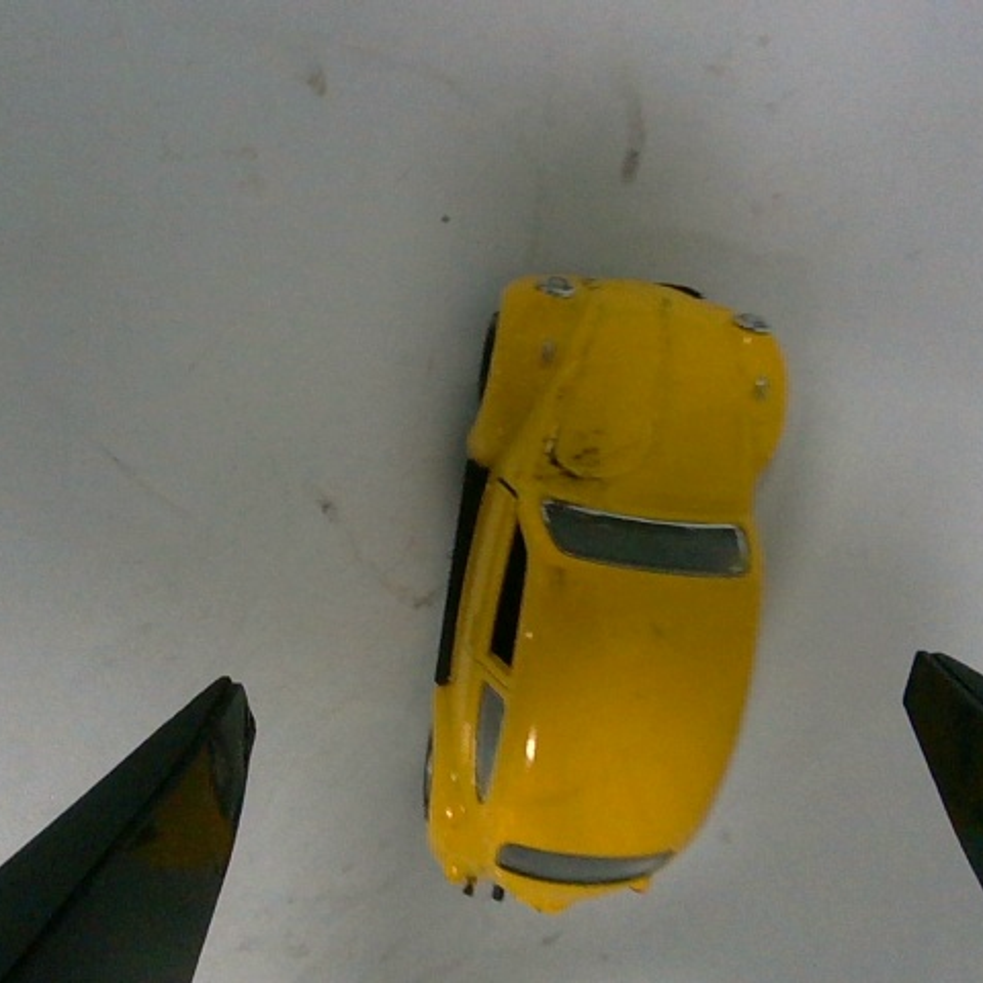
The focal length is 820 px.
Estimate the sideways and vertical offset of the yellow beetle toy at pixel (611, 594) from the gripper's line of sight. In metres, please. Roughly is fine.
right: 0.01 m; up: 0.01 m

